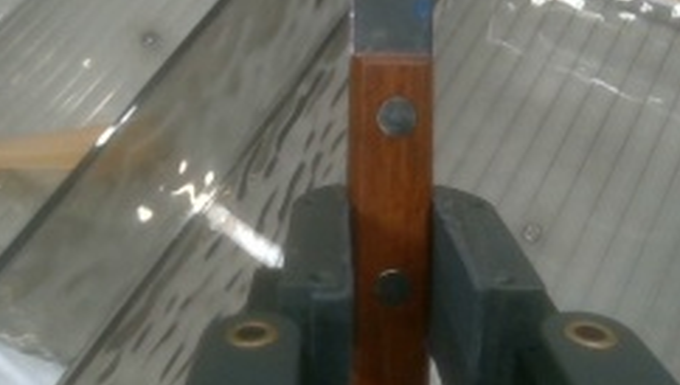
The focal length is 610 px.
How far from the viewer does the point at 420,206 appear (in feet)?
0.277

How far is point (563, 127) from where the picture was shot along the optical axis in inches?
9.52

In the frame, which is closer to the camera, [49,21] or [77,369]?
[77,369]

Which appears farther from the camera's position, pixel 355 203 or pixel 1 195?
pixel 1 195

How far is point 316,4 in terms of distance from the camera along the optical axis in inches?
9.25

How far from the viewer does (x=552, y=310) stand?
0.234 feet

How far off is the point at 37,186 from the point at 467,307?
0.738 feet

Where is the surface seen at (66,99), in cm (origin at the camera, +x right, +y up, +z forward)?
(-12.0, 4.1, 26.7)

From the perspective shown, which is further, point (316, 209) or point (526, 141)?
point (526, 141)

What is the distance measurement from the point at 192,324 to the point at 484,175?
0.122m

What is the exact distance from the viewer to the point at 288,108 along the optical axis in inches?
6.73

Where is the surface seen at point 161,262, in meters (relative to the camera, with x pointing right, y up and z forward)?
(-0.044, -0.017, 0.149)

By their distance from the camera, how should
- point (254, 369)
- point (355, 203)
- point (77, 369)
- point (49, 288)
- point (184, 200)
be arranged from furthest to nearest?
point (184, 200) > point (49, 288) > point (77, 369) > point (355, 203) > point (254, 369)

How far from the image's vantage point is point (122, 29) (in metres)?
0.281

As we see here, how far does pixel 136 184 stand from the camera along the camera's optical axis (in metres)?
0.188

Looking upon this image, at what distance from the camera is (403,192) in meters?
0.084

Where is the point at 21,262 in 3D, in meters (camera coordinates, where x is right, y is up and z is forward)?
(-0.084, -0.018, 0.159)

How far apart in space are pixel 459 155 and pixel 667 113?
0.084 metres

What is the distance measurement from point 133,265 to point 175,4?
0.137m

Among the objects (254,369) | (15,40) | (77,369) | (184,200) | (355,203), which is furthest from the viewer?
(15,40)

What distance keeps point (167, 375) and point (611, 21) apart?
22.6 cm

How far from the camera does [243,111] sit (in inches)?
8.85
